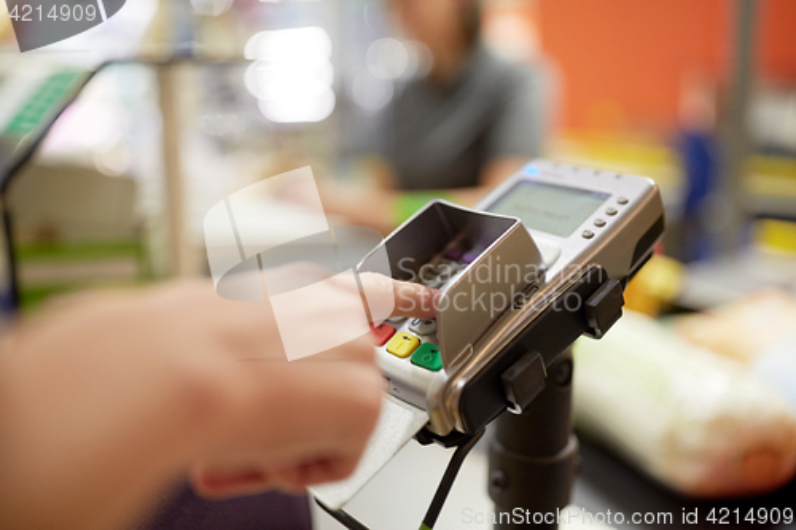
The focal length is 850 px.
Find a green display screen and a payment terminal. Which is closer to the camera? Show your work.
Green display screen: at (550, 207), depth ≈ 49.3 cm
Payment terminal: at (513, 285), depth ≈ 42.2 cm
Compare the depths: 42.2 < 49.3
Closer to the camera: payment terminal
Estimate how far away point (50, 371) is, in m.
0.275
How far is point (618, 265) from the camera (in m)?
0.456
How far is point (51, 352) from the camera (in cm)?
27.8
